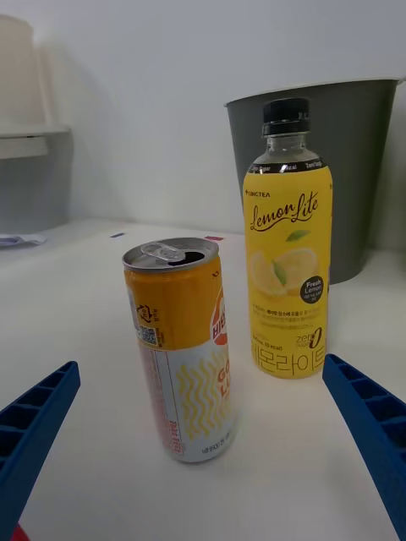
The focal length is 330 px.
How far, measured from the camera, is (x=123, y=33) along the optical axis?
708 millimetres

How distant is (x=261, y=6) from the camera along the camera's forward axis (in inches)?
20.47

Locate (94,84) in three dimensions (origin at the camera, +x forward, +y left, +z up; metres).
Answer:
(0.812, 0.265, 0.461)

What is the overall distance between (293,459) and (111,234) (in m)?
0.682

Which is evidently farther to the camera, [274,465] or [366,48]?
[366,48]

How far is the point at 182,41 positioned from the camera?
63.1cm

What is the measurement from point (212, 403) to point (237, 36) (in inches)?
23.86

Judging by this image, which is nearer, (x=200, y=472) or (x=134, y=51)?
(x=200, y=472)

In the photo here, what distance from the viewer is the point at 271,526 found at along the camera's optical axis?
170 mm

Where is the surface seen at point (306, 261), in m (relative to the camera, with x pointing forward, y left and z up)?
(0.230, -0.073, 0.007)

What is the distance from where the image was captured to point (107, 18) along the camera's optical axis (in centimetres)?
71.8

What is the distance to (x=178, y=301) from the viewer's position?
6.39 inches

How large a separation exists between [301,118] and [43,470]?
0.932 feet

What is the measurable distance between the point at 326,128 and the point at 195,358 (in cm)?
28.2

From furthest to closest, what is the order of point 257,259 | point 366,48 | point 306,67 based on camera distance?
point 306,67 → point 366,48 → point 257,259

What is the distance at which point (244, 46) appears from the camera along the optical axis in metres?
0.558

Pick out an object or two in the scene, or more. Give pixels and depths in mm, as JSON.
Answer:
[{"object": "small orange-yellow can", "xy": [181, 347], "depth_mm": 171}, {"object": "gray bin", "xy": [356, 165], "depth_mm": 361}, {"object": "yellow plastic bottle", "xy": [288, 264], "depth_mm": 231}]

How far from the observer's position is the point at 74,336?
368mm
